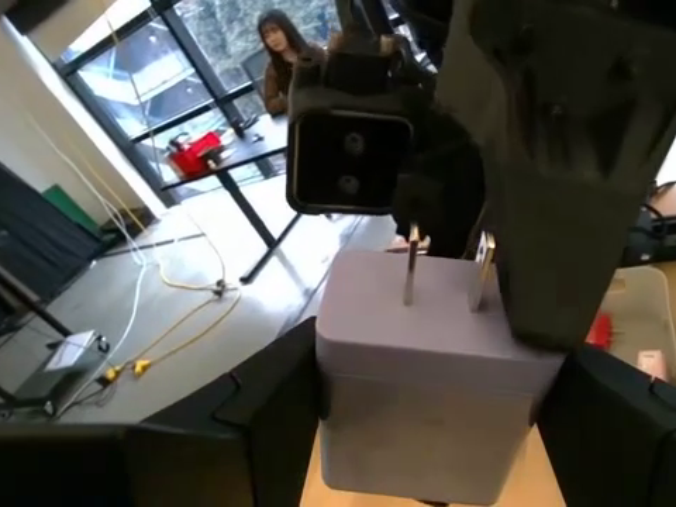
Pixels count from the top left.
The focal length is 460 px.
Point (x=390, y=200) appears at a camera distance of 7 inches.
The picture puts point (x=313, y=130) at a depth of 6 inches.
Measured from the camera, the block at (x=427, y=373) is 3 inches away.
The depth of point (x=309, y=223) exceeds that of point (x=600, y=321) by 114 inches.
